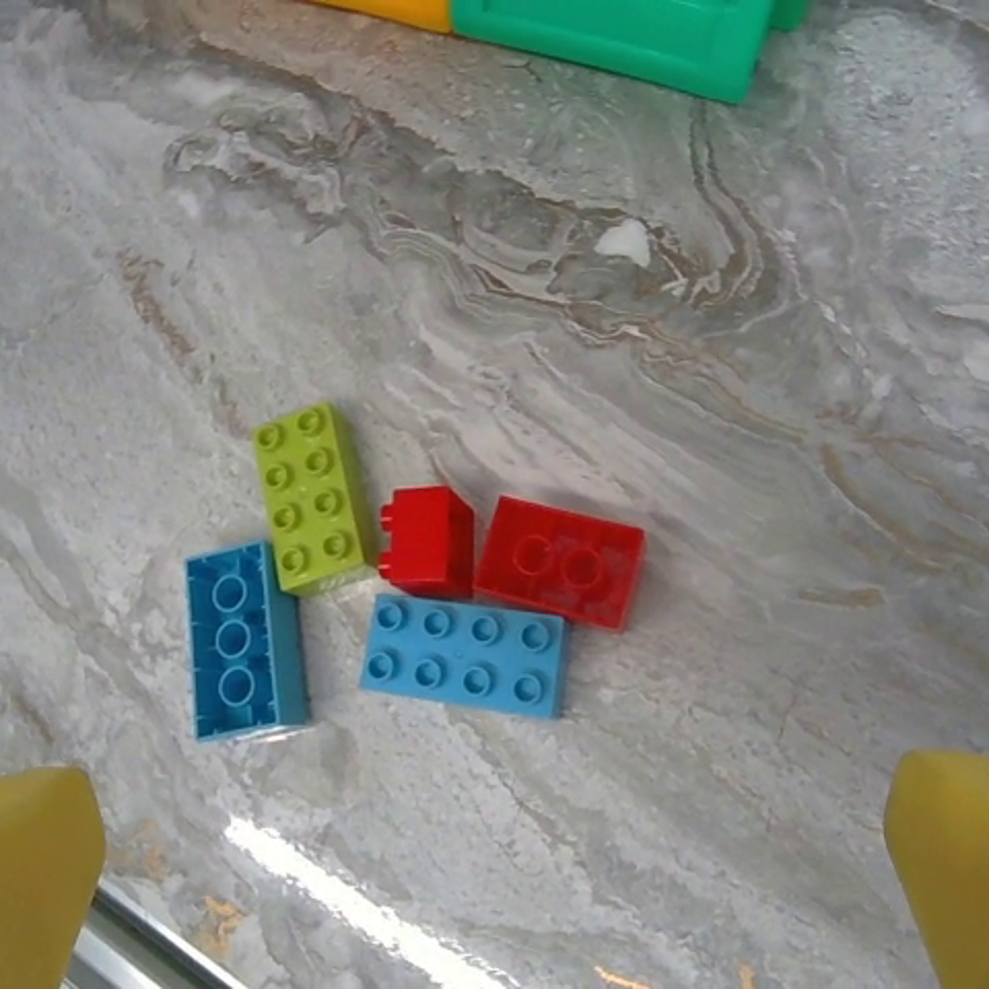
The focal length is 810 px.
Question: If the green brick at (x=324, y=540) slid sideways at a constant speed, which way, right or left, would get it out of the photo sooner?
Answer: left

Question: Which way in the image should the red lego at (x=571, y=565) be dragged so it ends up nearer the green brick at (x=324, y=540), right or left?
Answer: left

